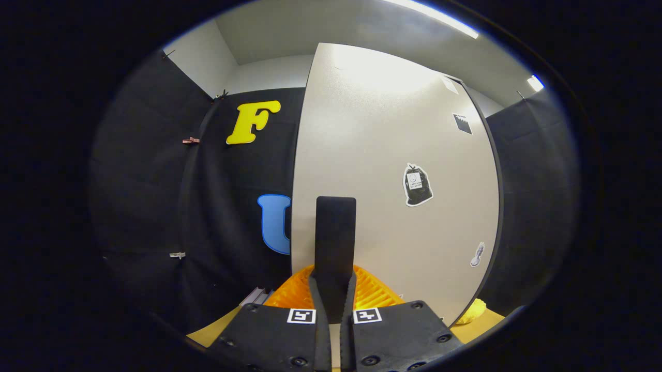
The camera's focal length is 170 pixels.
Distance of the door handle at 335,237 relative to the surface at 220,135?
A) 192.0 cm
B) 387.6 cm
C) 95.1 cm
C
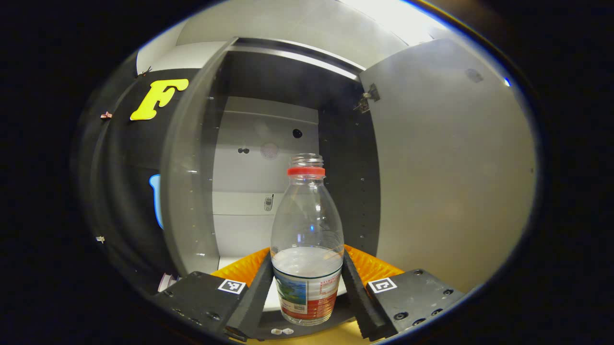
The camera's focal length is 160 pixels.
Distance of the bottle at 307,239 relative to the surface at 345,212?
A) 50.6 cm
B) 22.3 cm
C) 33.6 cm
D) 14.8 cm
C
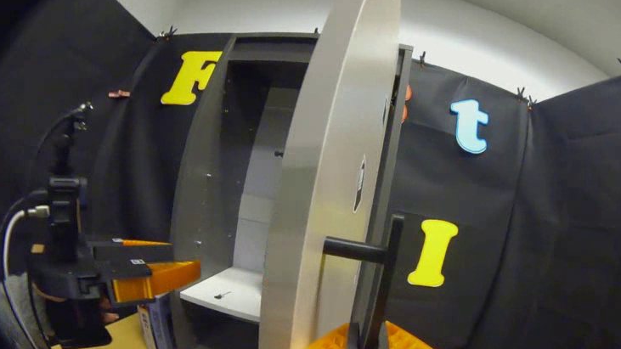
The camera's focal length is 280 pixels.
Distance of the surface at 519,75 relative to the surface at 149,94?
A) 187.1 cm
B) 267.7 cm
A
